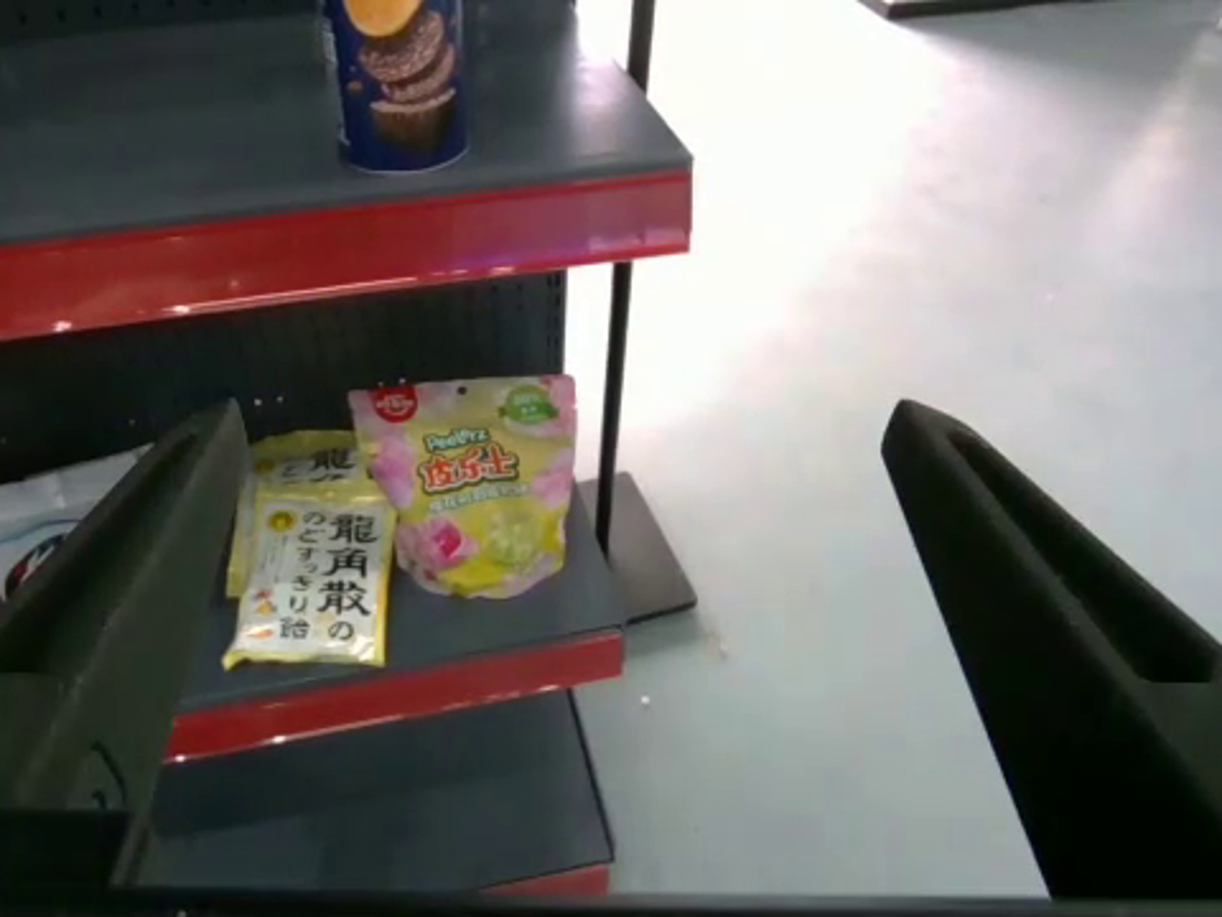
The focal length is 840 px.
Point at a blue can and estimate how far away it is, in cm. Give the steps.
Position in the image: (393, 47)
Opposite edges: (337, 88), (461, 80)
Apparent span = sqrt((461 - 337)^2 + (88 - 80)^2) = 124 px
Actual span ≈ 5.7 cm
Distance = focal length * actual span / apparent span = 840 * 5.7 / 124 = 38.6 cm
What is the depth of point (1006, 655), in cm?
9.8
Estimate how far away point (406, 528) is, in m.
0.711
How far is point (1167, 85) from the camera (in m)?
2.780
